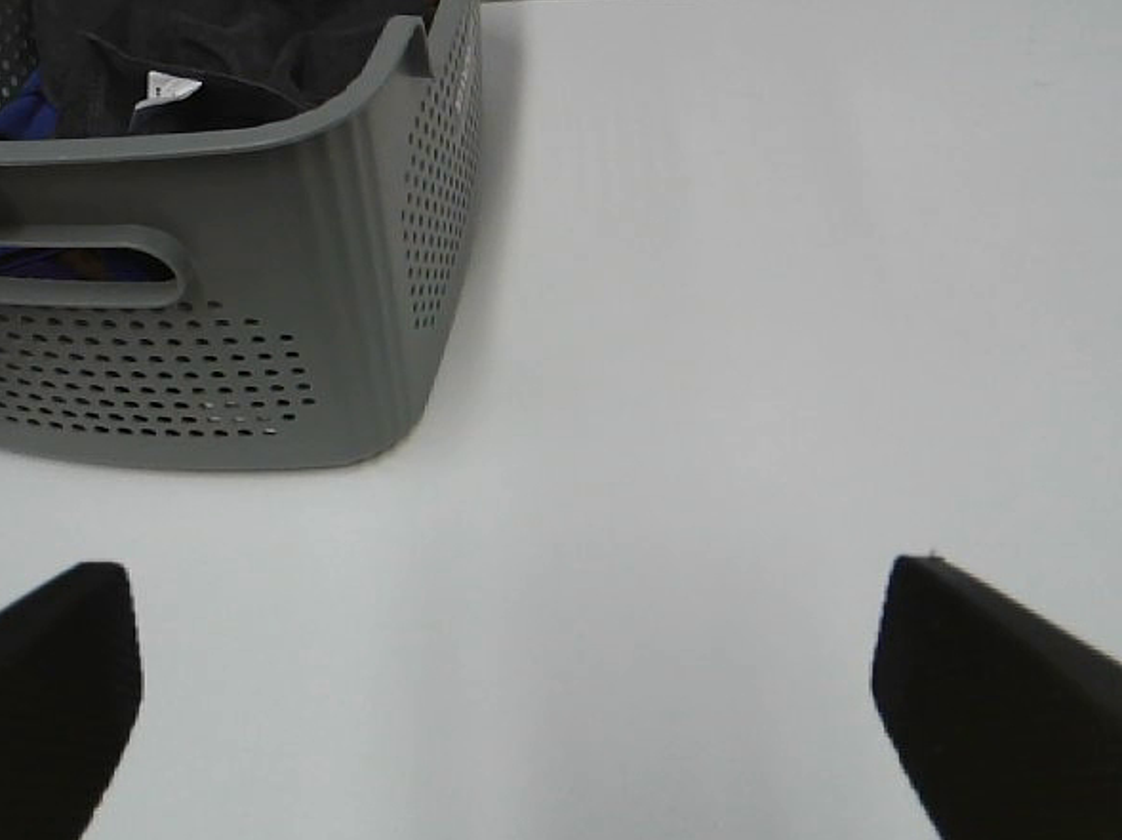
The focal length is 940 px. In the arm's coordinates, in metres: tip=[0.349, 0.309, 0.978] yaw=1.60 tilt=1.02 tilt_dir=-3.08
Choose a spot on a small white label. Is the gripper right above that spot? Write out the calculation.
Small white label: pixel (172, 88)
Spot straight below the gripper: below the image
Offset right in the image ≈ -0.158 m
Offset up in the image ≈ 0.321 m
Image right, in the arm's axes = (cos(yaw), sin(yaw)) = (cos(1.60), sin(1.60)) = (-0.029, 1.000)
Image up, in the arm's axes = (-sin(yaw), cos(yaw)) = (-1.000, -0.029)
Move = offset right × image right + offset up × image up = -0.158 × (-0.029, 1.000) + 0.321 × (-1.000, -0.029) = (-0.316, -0.167) m
New position = tip + move = (0.349, 0.309) + (-0.316, -0.167) = (0.033, 0.142) m
Length of the move = √((-0.316)² + (-0.167)²) = 0.357 m
Lined up (within 0.02 m)? 0.357 ≥ 0.02, so no
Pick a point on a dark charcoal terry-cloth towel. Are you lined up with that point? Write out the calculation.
Dark charcoal terry-cloth towel: pixel (229, 42)
Spot straight below the gripper: below the image
Offset right in the image ≈ -0.146 m
Offset up in the image ≈ 0.381 m
Image right, in the arm's axes = (cos(yaw), sin(yaw)) = (cos(1.60), sin(1.60)) = (-0.029, 1.000)
Image up, in the arm's axes = (-sin(yaw), cos(yaw)) = (-1.000, -0.029)
Move = offset right × image right + offset up × image up = -0.146 × (-0.029, 1.000) + 0.381 × (-1.000, -0.029) = (-0.377, -0.157) m
New position = tip + move = (0.349, 0.309) + (-0.377, -0.157) = (-0.028, 0.152) m
Length of the move = √((-0.377)² + (-0.157)²) = 0.408 m
Lined up (within 0.02 m)? 0.408 ≥ 0.02, so no
